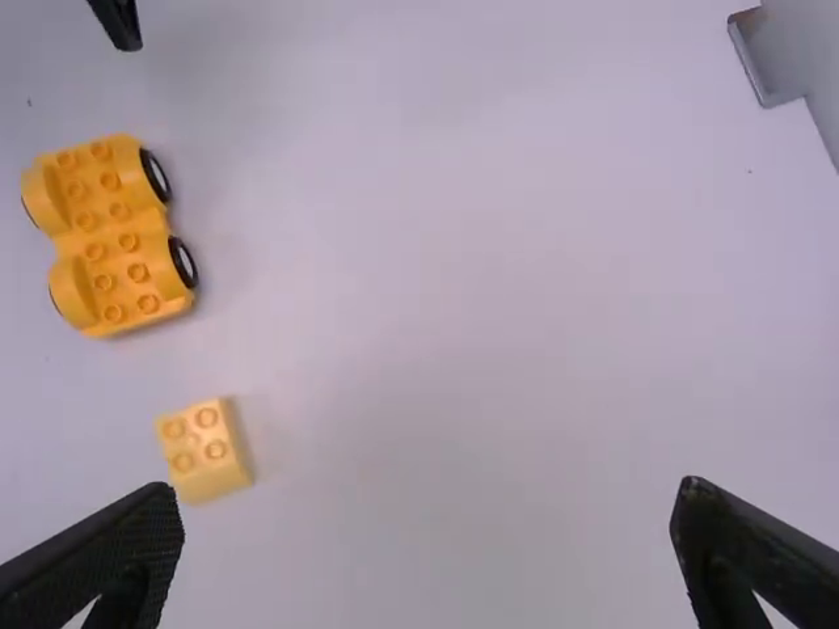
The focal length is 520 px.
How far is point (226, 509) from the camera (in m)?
0.259
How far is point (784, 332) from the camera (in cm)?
30.7
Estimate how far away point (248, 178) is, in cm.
27.9
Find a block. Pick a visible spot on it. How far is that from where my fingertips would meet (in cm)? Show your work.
Where the fingertips would meet: pixel (424, 509), depth ≈ 9.5 cm
Block: pixel (205, 451), depth ≈ 24.2 cm
Ahead = object depth − fingertip depth = 24.2 − 9.5 = 14.7 cm
Right of the fingertips ≈ -10.3 cm
Down from the fingertips ≈ 2.7 cm
Total distance = √(ahead² + right² + down²) = √(14.7² + (-10.3)² + 2.7²) = 18.2 cm
